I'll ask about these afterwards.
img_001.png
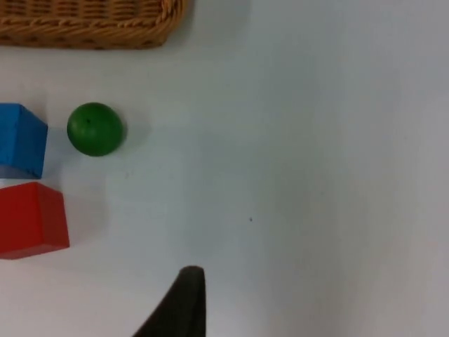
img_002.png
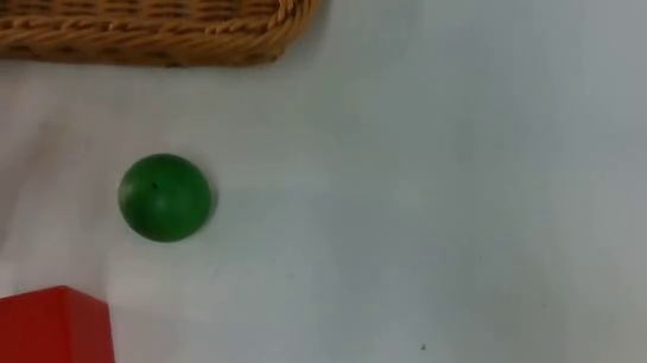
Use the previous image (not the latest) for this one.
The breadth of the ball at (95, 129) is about 4.5 cm.
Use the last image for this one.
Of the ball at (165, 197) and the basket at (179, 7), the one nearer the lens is the ball.
